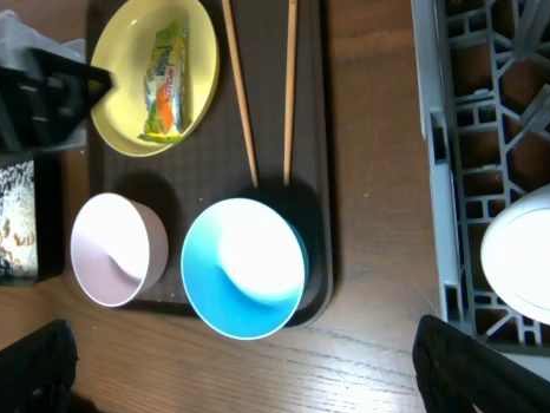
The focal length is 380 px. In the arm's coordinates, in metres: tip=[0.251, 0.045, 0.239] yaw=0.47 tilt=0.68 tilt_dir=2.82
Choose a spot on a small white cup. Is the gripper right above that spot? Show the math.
Small white cup: pixel (118, 240)
Going straight down, the gripper lands at: (389, 264)
Offset right in the picture ~ -0.297 m
Offset up in the picture ~ 0.013 m
Picture right, in the arm's axes = (cos(yaw), sin(yaw)) = (cos(0.47), sin(0.47)) = (0.892, 0.453)
Picture up, in the arm's axes = (-sin(yaw), cos(yaw)) = (-0.453, 0.892)
Move = offset right * picture right + offset up * picture up = -0.297 * (0.892, 0.453) + 0.013 * (-0.453, 0.892) = (-0.271, -0.123) m
Goal = tip + move = (0.251, 0.045) + (-0.271, -0.123) = (-0.020, -0.078) m
Length of the move = sqrt((-0.271)**2 + (-0.123)**2) = 0.298 m
Lined up (within 0.02 m)? 0.298 >= 0.02, so no
